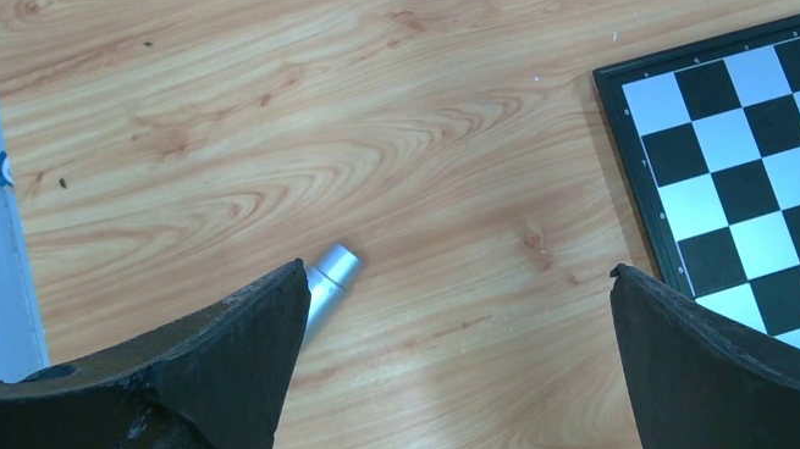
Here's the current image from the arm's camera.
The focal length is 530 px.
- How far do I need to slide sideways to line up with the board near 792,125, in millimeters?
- Right: 214 millimeters
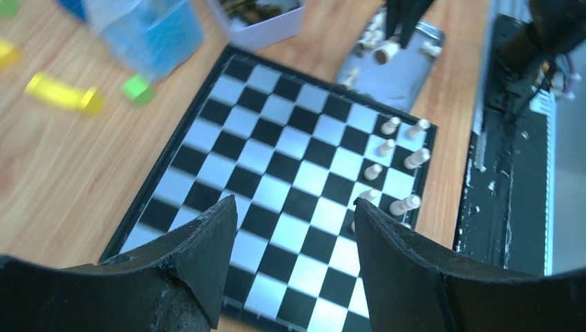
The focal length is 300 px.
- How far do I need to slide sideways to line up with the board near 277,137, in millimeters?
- Left: 26 millimeters
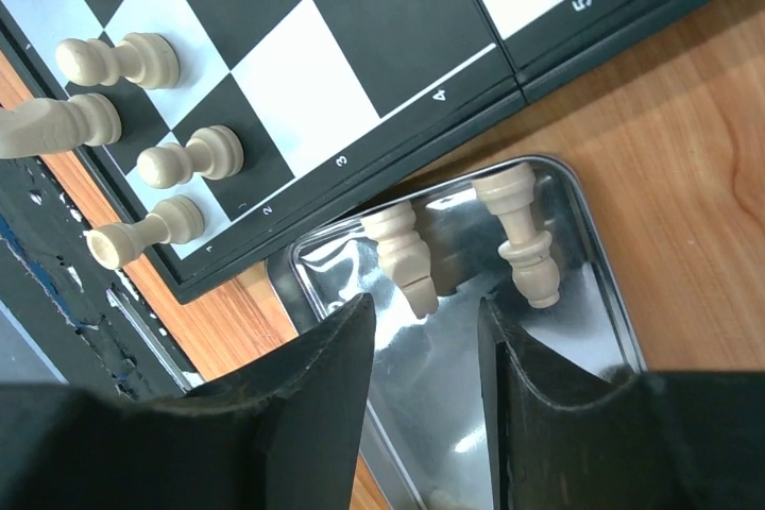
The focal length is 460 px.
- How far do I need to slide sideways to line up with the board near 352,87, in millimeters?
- Left: 18 millimeters
